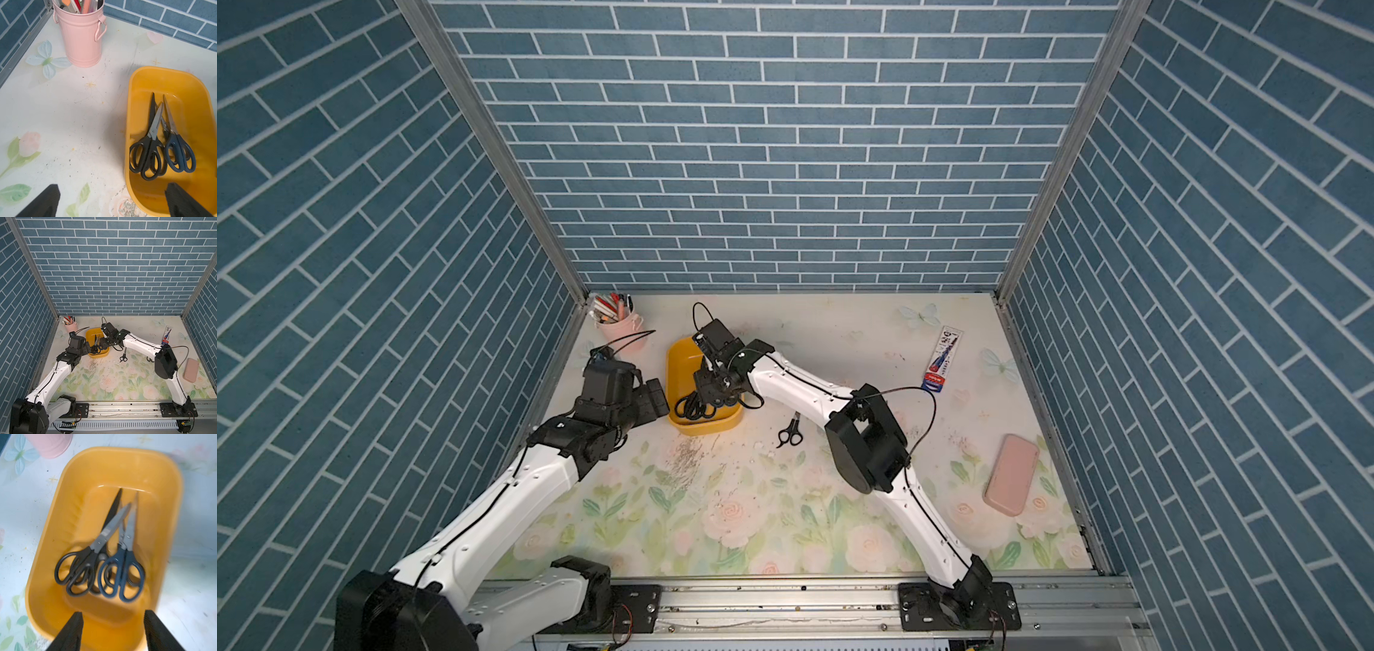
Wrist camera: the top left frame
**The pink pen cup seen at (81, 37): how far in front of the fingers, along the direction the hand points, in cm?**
22 centimeters

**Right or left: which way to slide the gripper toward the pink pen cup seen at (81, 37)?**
Left

